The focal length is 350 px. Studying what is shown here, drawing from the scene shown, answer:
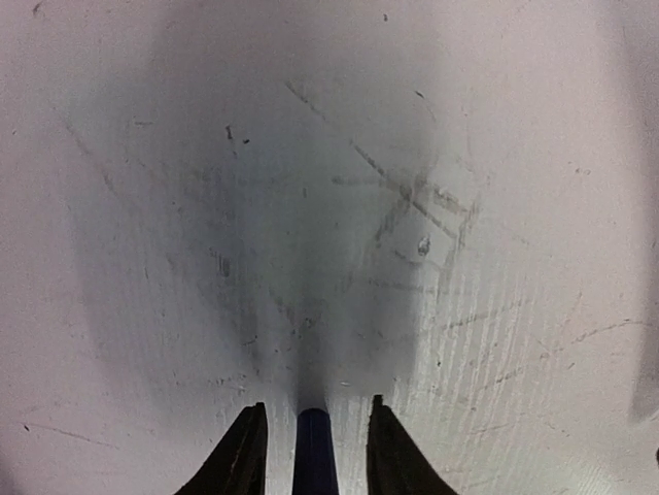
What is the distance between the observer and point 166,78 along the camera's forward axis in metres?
0.092

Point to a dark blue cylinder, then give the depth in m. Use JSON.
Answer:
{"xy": [314, 454], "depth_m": 0.084}

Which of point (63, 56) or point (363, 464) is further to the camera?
point (363, 464)

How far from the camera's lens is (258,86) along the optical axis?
9.3 cm

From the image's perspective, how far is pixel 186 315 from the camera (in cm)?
10.4

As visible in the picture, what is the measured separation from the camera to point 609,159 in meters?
0.096

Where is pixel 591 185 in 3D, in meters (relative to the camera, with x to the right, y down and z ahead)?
(0.096, -0.020, 0.097)

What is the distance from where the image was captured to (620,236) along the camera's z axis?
0.101 m

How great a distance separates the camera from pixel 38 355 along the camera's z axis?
4.20 inches

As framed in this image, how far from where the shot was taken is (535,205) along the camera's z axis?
98 mm

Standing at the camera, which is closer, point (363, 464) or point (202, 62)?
point (202, 62)

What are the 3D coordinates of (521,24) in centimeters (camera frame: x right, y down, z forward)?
(6.7, -7.2, 8.8)

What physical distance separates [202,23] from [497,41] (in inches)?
3.65

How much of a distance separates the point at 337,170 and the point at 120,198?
0.068 meters

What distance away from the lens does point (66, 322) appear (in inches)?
4.11

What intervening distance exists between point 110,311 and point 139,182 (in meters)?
0.046
